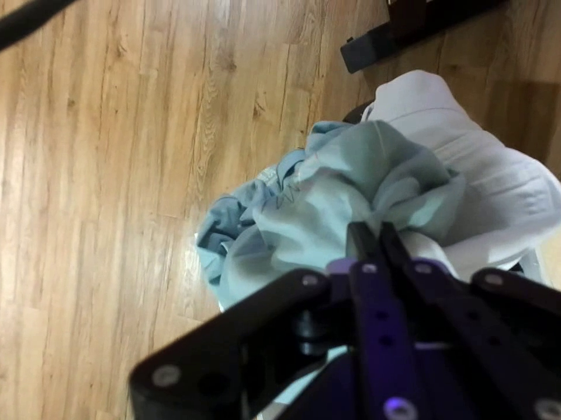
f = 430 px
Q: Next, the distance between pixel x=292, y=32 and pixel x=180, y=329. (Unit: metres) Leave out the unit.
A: 1.02
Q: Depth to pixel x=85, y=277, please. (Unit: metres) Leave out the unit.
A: 1.56
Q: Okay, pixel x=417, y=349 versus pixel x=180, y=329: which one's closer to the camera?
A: pixel x=417, y=349
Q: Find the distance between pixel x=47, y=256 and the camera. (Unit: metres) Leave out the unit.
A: 1.61
